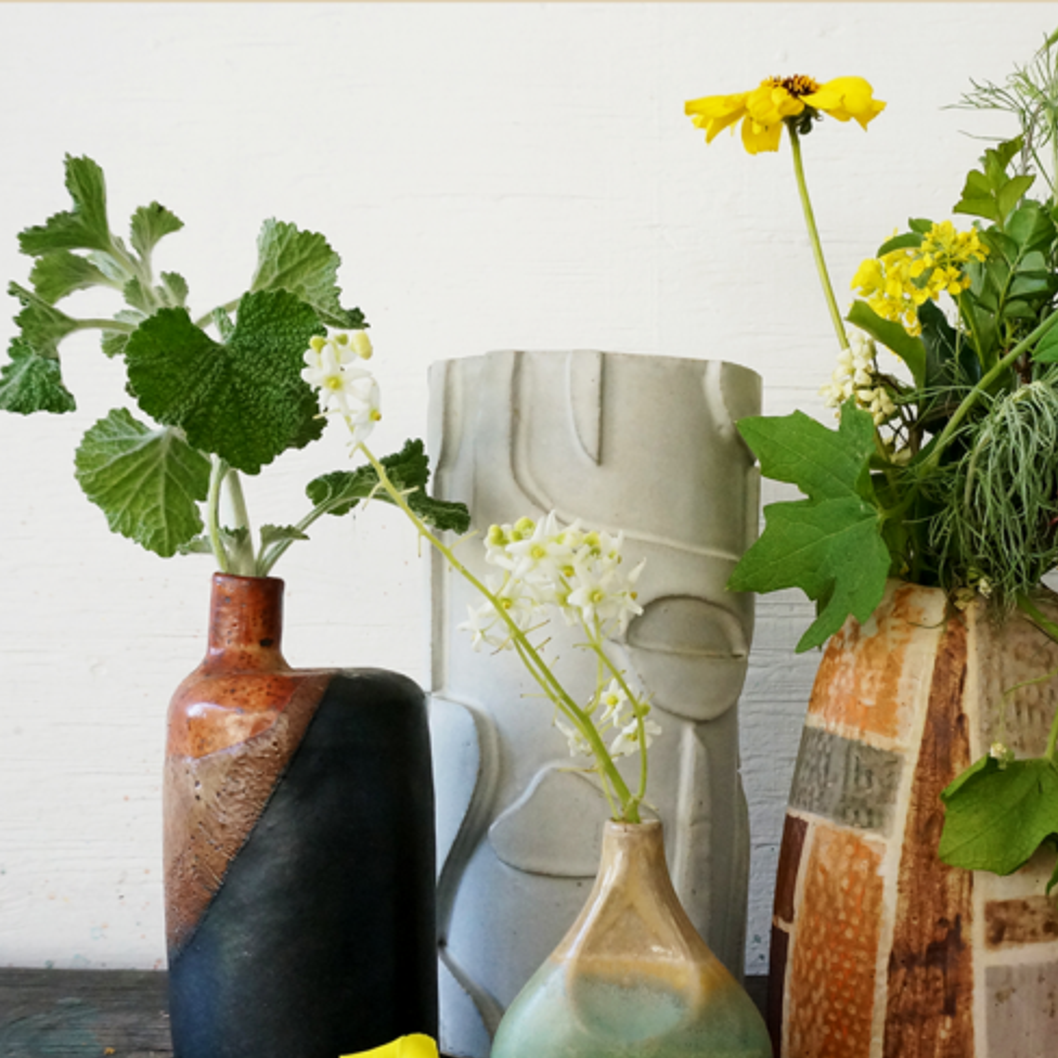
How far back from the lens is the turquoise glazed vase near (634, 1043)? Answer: That's 46.9 centimetres.
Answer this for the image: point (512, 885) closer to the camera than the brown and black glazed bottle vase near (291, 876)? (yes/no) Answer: No.
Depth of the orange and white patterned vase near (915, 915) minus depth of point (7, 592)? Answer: Something like -19.2 centimetres.
